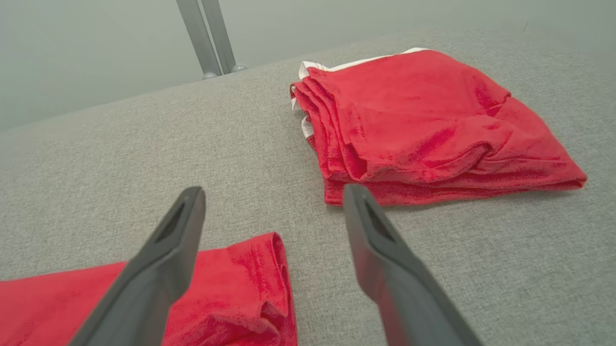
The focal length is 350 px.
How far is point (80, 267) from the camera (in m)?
0.255
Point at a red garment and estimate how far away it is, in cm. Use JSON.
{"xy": [428, 134], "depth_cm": 22.4}
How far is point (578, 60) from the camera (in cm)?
32.4
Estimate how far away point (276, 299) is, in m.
0.192
